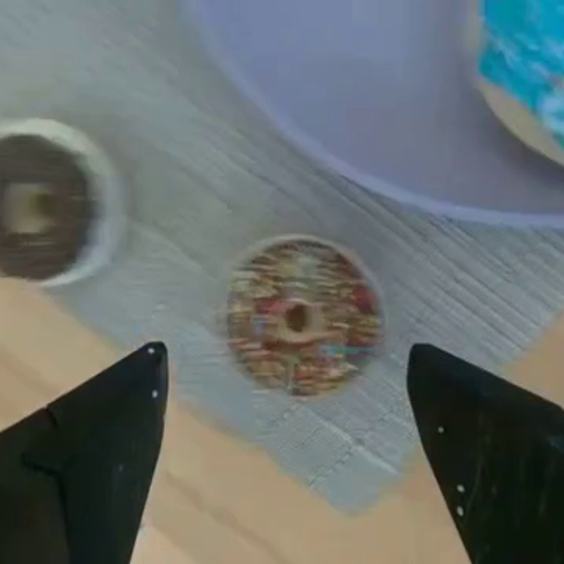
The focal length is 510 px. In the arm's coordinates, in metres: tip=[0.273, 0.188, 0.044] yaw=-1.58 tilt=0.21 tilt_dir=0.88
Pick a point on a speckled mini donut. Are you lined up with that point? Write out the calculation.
Speckled mini donut: pixel (303, 318)
Where the gripper would land: (311, 314)
Error right in the image ≈ -0.002 m
Error up in the image ≈ -0.002 m
Image right, in the arm's axes = (cos(yaw), sin(yaw)) = (cos(-1.58), sin(-1.58)) = (-0.009, -1.000)
Image up, in the arm's axes = (-sin(yaw), cos(yaw)) = (1.000, -0.009)
Move = error right × image right + error up × image up = -0.002 × (-0.009, -1.000) + (-0.002) × (1.000, -0.009) = (-0.002, 0.002) m
Goal = tip + move = (0.273, 0.188) + (-0.002, 0.002) = (0.271, 0.190) m
Distance to move = √((-0.002)² + 0.002²) = 0.003 m
Lined up (within 0.02 m)? 0.003 < 0.02, so yes
